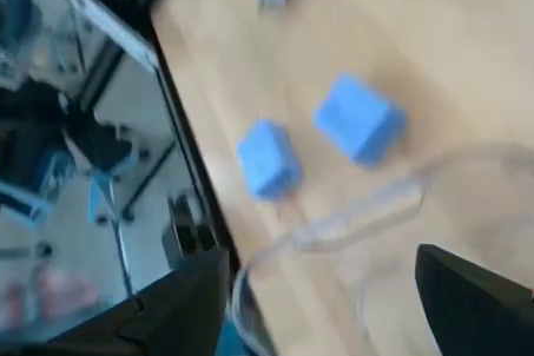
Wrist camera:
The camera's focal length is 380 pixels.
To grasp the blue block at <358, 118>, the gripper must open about 0.06 metres.
